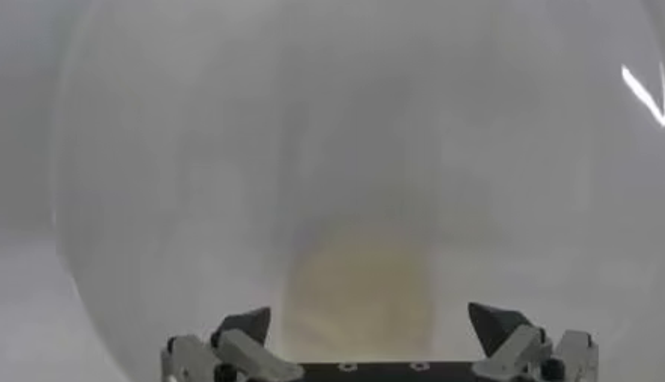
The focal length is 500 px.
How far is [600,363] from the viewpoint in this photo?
0.302 meters

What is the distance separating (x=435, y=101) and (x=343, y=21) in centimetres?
6.2

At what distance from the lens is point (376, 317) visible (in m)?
0.265

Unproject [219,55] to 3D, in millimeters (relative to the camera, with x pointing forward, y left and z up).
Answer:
(229, 51, 62)

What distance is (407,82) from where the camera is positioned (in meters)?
0.253

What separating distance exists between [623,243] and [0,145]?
333 mm

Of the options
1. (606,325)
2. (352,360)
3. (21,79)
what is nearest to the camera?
(21,79)

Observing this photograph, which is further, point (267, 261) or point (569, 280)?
point (569, 280)

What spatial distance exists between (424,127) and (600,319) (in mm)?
164

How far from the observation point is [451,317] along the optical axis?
0.274 metres

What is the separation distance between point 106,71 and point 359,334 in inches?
6.90

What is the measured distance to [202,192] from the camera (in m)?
0.238

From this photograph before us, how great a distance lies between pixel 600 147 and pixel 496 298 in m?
0.105

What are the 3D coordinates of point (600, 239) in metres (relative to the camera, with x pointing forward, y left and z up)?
(0.287, -0.159, -0.029)

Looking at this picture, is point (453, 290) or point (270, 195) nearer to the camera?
point (270, 195)

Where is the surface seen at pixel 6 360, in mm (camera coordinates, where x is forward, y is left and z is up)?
(234, 153, -79)

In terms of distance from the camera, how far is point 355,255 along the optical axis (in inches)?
10.20

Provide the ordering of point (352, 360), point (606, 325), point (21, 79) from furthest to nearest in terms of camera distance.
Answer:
point (606, 325) > point (352, 360) > point (21, 79)

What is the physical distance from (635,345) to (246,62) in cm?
29.0

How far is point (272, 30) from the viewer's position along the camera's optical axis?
0.234m

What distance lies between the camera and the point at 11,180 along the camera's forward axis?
22.7 centimetres

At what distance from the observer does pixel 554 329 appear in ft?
0.943

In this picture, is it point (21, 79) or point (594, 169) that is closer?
point (21, 79)
